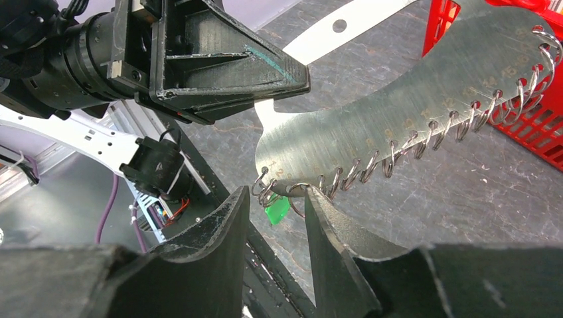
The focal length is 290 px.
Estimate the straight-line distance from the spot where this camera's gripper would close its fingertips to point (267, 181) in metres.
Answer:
0.011

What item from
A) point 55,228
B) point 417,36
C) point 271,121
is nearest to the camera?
point 271,121

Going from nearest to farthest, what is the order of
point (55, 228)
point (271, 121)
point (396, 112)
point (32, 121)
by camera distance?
1. point (396, 112)
2. point (271, 121)
3. point (32, 121)
4. point (55, 228)

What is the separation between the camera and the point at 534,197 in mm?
455

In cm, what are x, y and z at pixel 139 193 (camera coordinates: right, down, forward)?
(-28.5, 6.8, 57.4)

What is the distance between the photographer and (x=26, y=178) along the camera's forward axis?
0.636 m

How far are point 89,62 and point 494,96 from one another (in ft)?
0.751

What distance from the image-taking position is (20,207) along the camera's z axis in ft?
1.994

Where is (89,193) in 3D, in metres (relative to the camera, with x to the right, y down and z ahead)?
(-0.400, 0.072, 0.594)

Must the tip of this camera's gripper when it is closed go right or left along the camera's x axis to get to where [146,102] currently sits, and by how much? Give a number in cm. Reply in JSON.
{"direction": "left", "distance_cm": 7.7}

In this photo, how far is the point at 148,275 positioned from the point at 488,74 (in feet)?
0.506

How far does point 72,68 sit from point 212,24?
10.3 cm

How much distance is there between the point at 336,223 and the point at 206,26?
0.142m

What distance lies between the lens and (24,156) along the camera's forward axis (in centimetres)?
63.2

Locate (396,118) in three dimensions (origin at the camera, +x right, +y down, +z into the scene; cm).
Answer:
(5.7, -2.0, 14.0)

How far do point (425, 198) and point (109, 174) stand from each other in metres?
0.626

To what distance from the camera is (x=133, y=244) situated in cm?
52.9

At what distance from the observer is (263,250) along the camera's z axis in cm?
49.2

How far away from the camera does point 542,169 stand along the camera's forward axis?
1.548ft

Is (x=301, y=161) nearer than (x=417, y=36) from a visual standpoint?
Yes

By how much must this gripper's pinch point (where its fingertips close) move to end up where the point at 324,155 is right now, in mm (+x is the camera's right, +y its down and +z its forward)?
(25, -20, 1)

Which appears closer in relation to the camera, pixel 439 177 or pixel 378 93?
pixel 378 93

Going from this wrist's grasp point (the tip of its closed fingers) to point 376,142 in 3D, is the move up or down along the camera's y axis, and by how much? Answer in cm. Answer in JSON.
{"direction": "up", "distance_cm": 2.6}

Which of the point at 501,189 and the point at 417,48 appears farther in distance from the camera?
the point at 417,48

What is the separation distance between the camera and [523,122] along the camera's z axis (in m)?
0.455

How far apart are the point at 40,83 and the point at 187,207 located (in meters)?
0.370

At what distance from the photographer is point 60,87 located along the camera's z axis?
0.653ft
